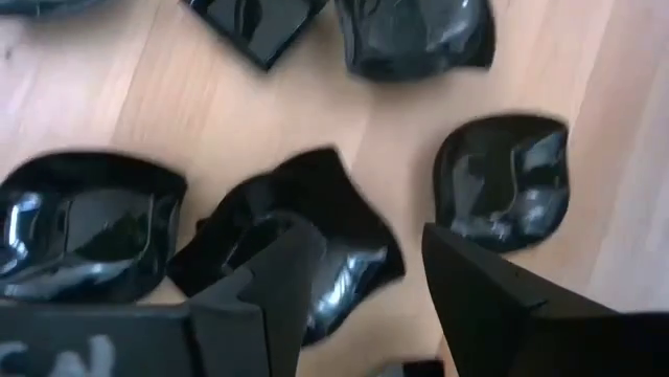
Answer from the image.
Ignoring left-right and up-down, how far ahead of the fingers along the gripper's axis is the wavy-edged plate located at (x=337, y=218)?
About 7.6 cm along the axis.
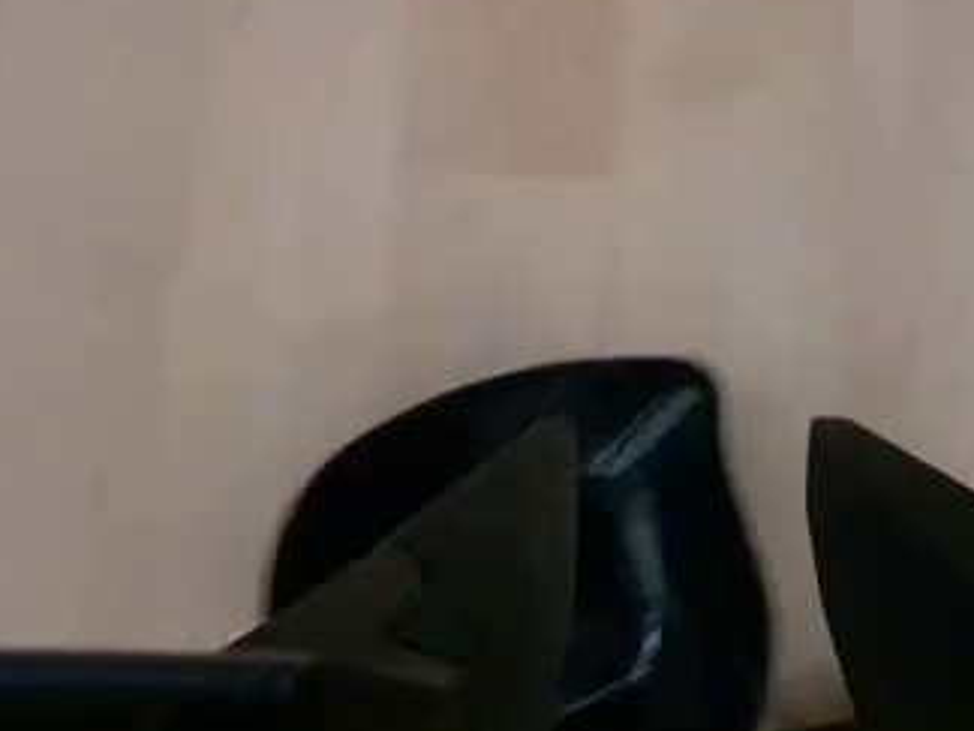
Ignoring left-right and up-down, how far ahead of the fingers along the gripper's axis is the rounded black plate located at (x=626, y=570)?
About 4.8 cm along the axis.
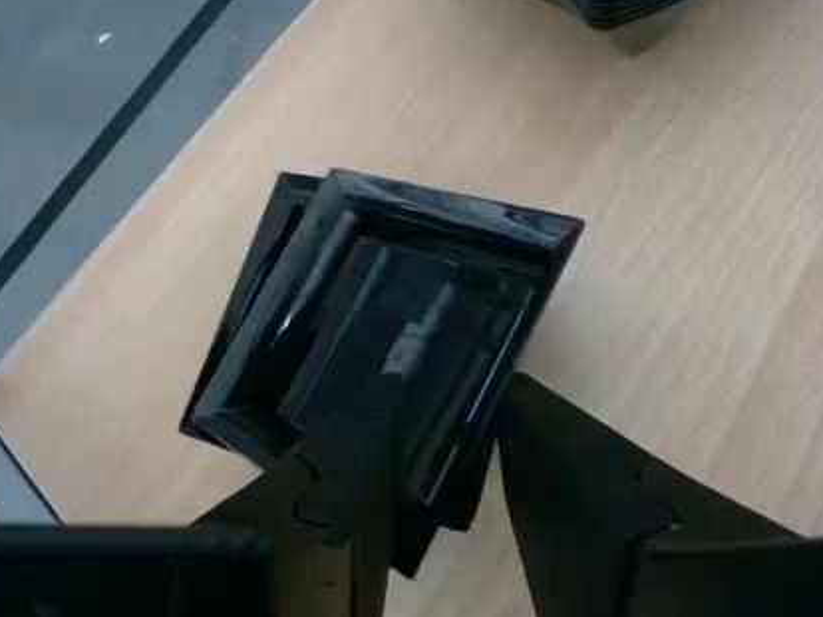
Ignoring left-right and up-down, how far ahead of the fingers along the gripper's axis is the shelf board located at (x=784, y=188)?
About 4.2 cm along the axis.
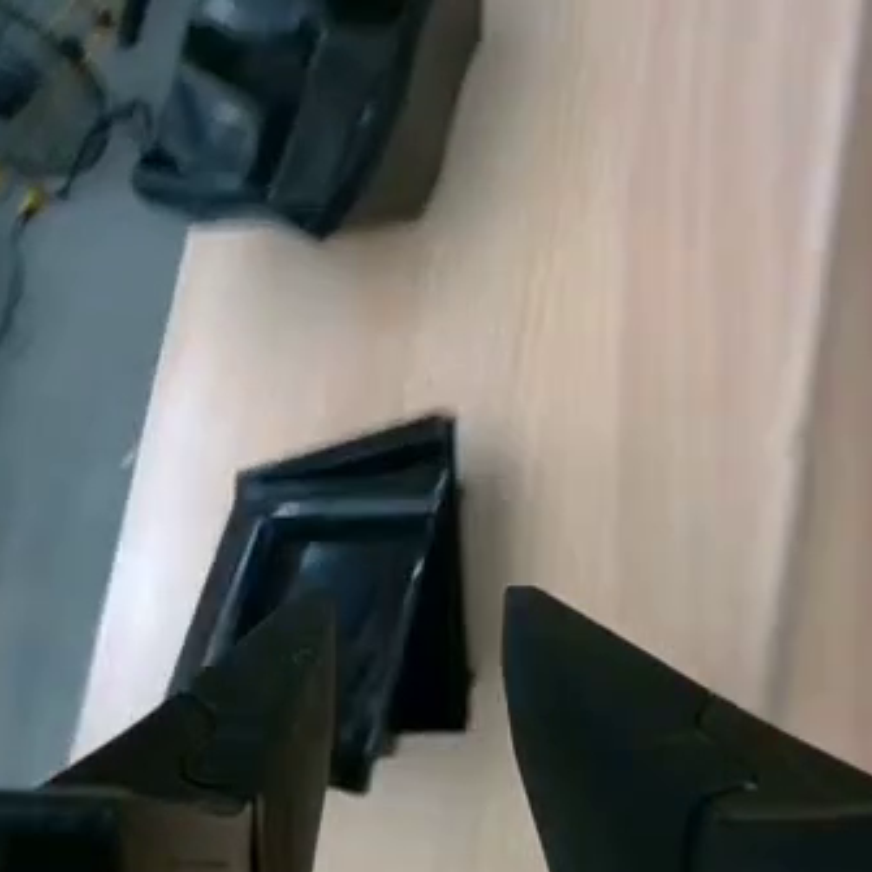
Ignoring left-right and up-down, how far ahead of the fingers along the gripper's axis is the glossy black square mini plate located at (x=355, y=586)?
About 6.4 cm along the axis.
